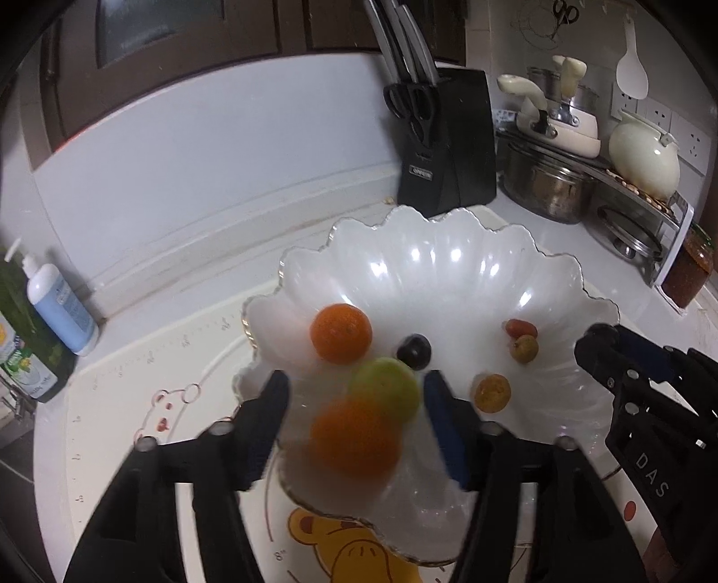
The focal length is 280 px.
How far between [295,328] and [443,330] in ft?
0.42

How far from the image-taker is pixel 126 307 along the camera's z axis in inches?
11.61

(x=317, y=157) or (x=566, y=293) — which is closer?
(x=566, y=293)

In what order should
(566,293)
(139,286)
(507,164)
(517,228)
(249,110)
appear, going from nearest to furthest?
(566,293), (517,228), (249,110), (139,286), (507,164)

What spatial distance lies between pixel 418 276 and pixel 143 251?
0.35 metres

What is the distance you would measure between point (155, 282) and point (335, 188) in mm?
296

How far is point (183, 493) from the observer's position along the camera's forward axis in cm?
14.5

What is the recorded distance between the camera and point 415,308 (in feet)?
0.84

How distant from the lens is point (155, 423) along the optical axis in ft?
0.61

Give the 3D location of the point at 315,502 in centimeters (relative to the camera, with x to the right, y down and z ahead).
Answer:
(-1.8, 8.6, 9.7)

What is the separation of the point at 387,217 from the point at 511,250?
129 millimetres

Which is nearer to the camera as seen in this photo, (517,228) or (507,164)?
(517,228)

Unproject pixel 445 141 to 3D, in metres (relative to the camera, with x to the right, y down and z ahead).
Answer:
(0.115, -0.211, 0.298)

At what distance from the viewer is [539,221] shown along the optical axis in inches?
15.68

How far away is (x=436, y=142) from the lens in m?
0.31

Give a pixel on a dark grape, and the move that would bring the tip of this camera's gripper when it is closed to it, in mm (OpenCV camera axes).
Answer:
[414,352], offset (43, 0, 66)

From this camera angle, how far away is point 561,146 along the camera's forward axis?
31.1cm

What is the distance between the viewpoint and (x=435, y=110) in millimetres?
263

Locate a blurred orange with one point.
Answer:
(355, 437)
